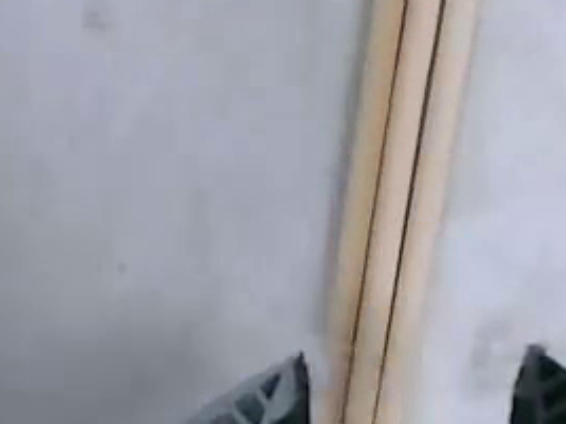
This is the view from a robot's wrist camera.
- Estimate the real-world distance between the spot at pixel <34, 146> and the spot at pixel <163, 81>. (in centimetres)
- 3.1 centimetres
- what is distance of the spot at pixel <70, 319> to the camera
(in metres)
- 0.205 metres
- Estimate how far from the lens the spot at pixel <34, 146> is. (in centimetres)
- 20.1 centimetres
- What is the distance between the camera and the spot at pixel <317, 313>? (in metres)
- 0.191 metres
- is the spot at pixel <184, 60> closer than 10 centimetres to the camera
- No
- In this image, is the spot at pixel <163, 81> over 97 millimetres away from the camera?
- Yes
